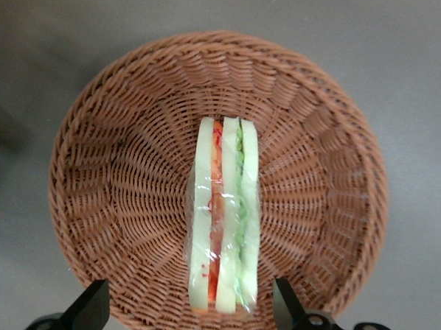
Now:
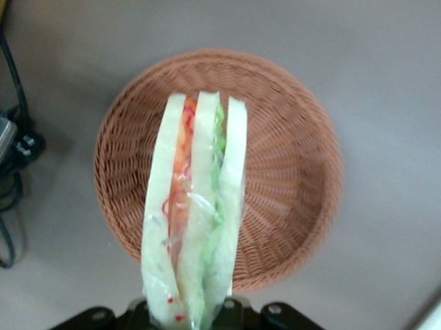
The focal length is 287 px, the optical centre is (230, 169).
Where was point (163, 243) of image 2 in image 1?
moved
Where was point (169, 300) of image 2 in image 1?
moved
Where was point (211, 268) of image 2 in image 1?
moved
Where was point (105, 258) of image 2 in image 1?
[62, 285]
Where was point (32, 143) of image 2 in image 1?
out of view
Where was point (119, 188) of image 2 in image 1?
[83, 206]
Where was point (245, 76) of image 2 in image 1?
[270, 76]
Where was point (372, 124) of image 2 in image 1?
[427, 159]
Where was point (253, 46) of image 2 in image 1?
[282, 36]
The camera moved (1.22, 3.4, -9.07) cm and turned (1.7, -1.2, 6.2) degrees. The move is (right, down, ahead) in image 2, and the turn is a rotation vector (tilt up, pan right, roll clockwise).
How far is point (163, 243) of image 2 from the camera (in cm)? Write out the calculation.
Same point in image 1: it moved, so can't triangulate
Depth by eye ≈ 10.7 cm
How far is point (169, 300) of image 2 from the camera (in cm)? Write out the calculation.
Same point in image 1: it moved, so can't triangulate
Depth by eye ≈ 10.2 cm
